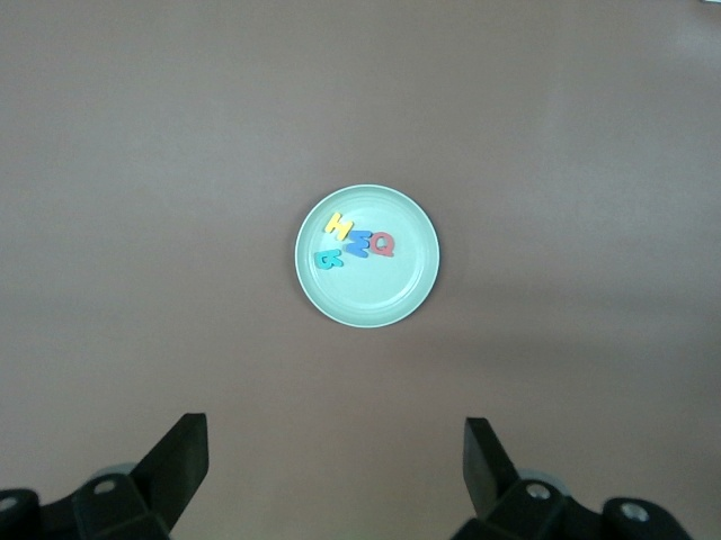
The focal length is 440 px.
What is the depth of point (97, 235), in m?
0.630
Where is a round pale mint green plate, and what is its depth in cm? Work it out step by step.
Position in the image: (372, 291)
Endpoints: (295, 255), (438, 255)
Span in pixels = 438 − 295 = 143 px
Real span ≈ 19.9 cm
Distance = focal length × real span ÷ span in pixels = 440 × 19.9 ÷ 143 = 61.2 cm
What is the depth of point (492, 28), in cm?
59.4
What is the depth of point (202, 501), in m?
0.680
